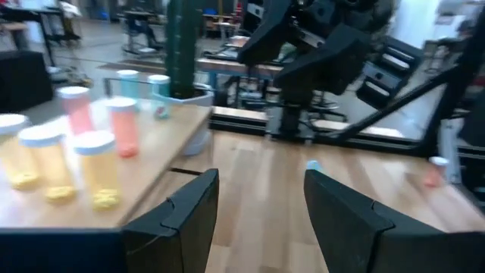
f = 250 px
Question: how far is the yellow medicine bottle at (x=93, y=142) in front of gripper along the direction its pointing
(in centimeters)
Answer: roughly 6.8cm

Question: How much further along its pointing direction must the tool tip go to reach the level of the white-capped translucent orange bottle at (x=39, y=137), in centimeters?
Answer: roughly 7.1cm

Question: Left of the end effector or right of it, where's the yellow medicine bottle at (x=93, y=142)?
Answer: left

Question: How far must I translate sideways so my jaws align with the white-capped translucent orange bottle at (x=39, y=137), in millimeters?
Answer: left by 161mm

